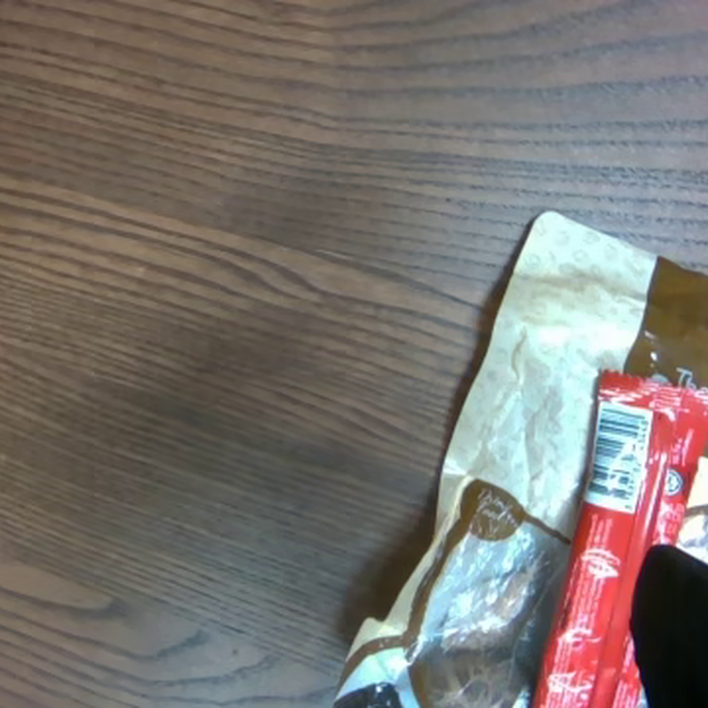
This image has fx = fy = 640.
Looking down the gripper's axis, the fingertips are behind the red stick pack at (657, 415) by 10.0 centimeters.
